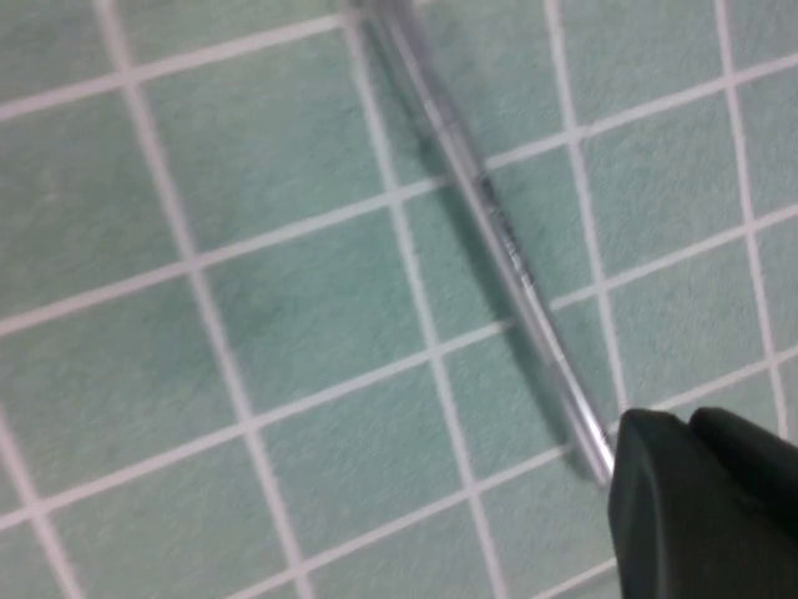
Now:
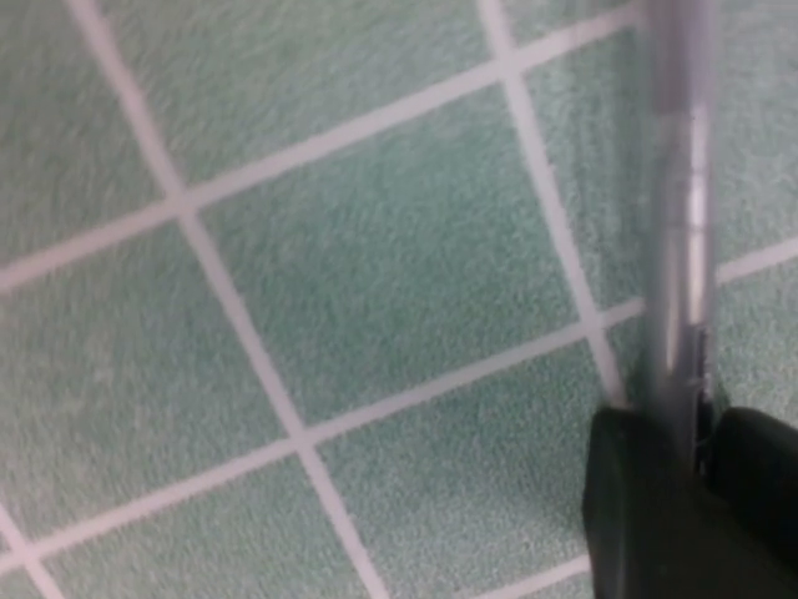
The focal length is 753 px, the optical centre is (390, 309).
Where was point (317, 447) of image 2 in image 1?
[203, 271]
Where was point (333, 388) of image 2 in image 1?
[219, 227]
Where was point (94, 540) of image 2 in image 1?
[22, 332]
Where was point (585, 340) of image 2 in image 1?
[388, 210]
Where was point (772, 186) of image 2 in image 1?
[498, 122]
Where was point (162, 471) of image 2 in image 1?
[84, 279]
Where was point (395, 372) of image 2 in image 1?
[263, 220]
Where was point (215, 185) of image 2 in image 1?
[150, 69]
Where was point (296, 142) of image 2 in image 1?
[209, 49]
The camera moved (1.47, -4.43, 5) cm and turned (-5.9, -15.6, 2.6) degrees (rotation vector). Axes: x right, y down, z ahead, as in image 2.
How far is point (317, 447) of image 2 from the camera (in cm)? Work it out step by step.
Same point in image 1: (203, 271)
Lens distortion: small
Without the rotation = (203, 271) rotated by (5.9, 15.6, -2.6) degrees = (408, 198)
Disparity in y = 198 - 447 = -249 px
Pixels from centre = 198 - 309 = -111 px
Depth = (focal length * move down - pixels from centre * move ahead) / disparity = (753 * (-4.43) - (-111) * 5) / (-249) = (-3335.79 - (-555)) / (-249) = -2780.79 / (-249) = 11.2 cm
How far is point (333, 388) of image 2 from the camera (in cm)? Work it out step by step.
Same point in image 1: (219, 227)
Lens distortion: small
Without the rotation = (219, 227) rotated by (5.9, 15.6, -2.6) degrees = (421, 153)
Disparity in y = 153 - 388 = -235 px
Pixels from centre = 153 - 309 = -156 px
Depth = (focal length * move down - pixels from centre * move ahead) / disparity = (753 * (-4.43) - (-156) * 5) / (-235) = (-3335.79 - (-780)) / (-235) = -2555.79 / (-235) = 10.9 cm
